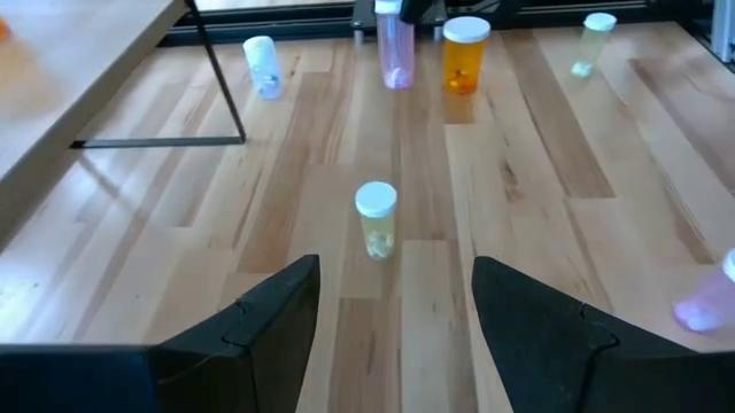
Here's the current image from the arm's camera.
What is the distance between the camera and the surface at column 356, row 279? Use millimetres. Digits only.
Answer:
274
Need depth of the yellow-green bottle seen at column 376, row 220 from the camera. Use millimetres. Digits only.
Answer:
245
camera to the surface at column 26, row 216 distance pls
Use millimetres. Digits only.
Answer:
340
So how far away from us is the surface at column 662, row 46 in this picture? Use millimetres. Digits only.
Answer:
446
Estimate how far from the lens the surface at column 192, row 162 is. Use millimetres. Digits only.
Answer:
372
